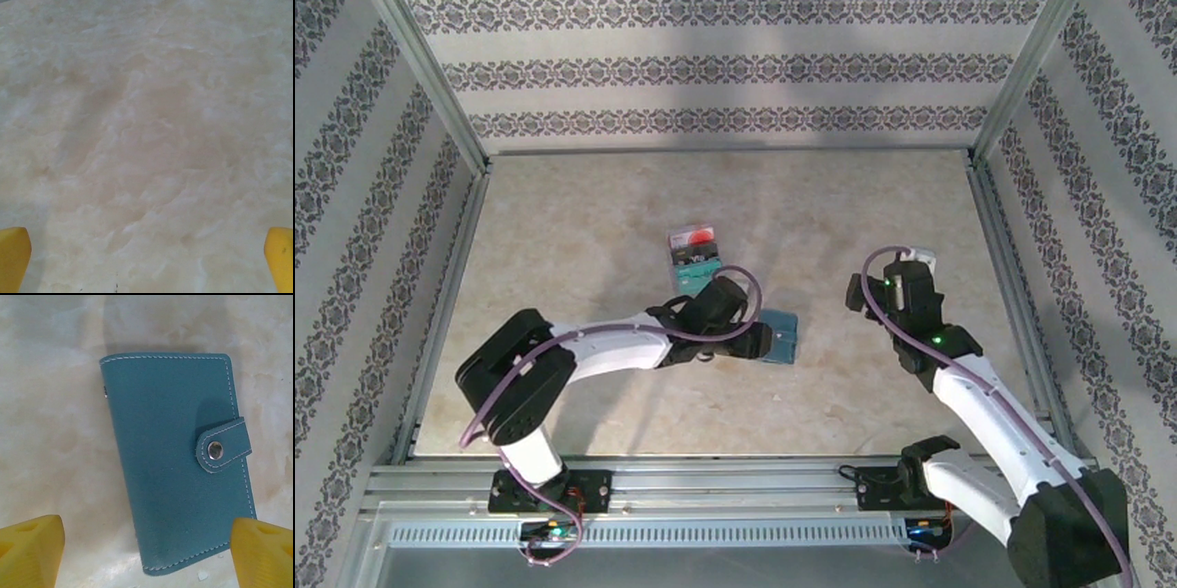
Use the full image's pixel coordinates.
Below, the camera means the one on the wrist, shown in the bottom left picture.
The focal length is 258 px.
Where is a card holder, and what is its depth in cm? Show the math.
Position in the image: (175, 460)
Edge pixels: (163, 353), (207, 557)
Size in the image = √((207 − 163)² + (557 − 353)²) = 209 px
True size ≈ 10.5 cm
Depth = focal length × true size / size in the image = 258 × 10.5 / 209 = 13.0 cm
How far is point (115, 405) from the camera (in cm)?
12.1
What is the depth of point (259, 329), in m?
0.186
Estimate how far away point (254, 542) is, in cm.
7.5
